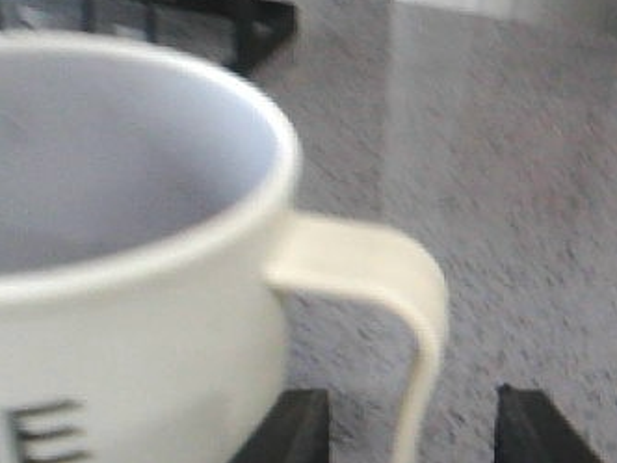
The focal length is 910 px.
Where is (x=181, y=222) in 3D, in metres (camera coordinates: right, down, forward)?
(-0.024, -0.002, 0.178)

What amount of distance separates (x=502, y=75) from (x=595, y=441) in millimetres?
251

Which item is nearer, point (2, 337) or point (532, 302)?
point (2, 337)

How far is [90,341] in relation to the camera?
4.56 inches

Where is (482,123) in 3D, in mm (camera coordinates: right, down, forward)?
(75, -47, 391)

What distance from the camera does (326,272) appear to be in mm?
136

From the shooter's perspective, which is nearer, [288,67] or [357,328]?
[357,328]

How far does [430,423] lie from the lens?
0.233 meters

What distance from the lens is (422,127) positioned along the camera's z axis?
385mm

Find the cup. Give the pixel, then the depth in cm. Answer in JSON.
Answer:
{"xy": [43, 350], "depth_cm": 11.4}

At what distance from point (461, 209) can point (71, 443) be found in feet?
0.739

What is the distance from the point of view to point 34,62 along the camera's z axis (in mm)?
168

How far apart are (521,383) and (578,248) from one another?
7.8cm

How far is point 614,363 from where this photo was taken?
0.254 m

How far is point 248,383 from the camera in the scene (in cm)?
14.1

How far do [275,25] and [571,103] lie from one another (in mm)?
148

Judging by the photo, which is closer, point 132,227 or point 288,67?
point 132,227

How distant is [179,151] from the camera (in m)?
0.173
